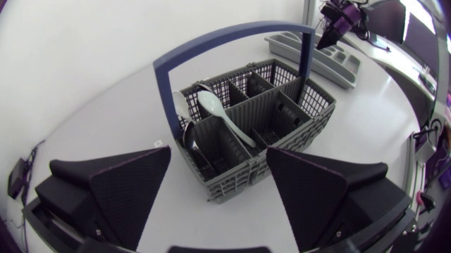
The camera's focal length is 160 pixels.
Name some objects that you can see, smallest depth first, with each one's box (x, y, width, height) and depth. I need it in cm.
white plastic spoon: [197, 91, 60, 57], 17.1 cm
gray cutlery basket: [177, 60, 158, 143], 23.1 cm
white plastic spoon: [172, 91, 20, 31], 23.5 cm
gray cutlery tray: [265, 32, 95, 57], 41.3 cm

